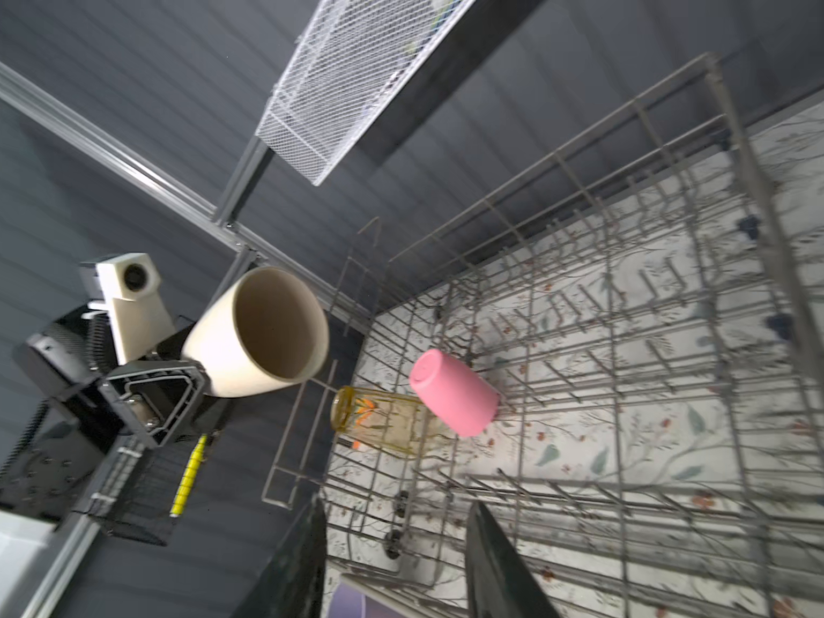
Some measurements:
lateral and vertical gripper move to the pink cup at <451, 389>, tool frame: 7 centimeters right / 19 centimeters down
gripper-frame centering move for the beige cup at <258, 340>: 11 centimeters left / 6 centimeters down
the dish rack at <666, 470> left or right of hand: Right
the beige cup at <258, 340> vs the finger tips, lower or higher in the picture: Higher
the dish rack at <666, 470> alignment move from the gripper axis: 26 centimeters right / 19 centimeters down
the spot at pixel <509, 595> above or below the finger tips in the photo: Below
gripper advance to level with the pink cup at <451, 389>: 30 centimeters
